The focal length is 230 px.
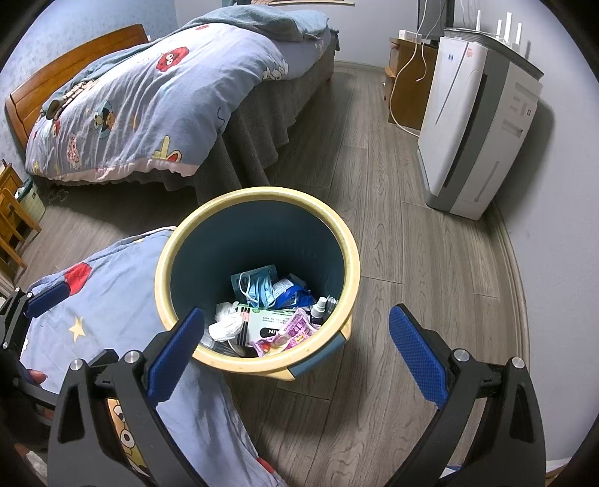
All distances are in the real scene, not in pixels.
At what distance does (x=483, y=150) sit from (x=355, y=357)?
0.652m

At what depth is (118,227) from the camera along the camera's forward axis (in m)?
0.677

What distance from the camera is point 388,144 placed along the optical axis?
0.923m

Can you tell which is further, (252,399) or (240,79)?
(252,399)

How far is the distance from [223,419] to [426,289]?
533 millimetres

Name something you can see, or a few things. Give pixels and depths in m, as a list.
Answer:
- bed (150, 101): 0.321 m
- small spray bottle (318, 307): 0.396 m
- pink packet (296, 330): 0.367 m
- white air purifier (476, 124): 0.405 m
- crumpled white tissue (225, 324): 0.346 m

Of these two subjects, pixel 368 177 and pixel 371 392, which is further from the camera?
pixel 368 177

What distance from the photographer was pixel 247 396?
1.290 feet

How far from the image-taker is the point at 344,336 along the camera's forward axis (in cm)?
22.1

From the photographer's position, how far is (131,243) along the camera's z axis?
32.5 centimetres

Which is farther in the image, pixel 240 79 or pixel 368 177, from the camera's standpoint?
pixel 368 177

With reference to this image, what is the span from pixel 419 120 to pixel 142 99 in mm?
1240

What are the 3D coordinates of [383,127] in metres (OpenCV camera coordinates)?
(0.456, -0.614, 1.026)

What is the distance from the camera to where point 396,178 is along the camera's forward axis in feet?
2.531

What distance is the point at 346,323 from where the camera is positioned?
8.91 inches

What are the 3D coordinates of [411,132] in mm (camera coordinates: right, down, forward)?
(611, -597, 1005)

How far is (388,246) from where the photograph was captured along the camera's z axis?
60.1cm

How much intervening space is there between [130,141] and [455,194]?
0.940 meters
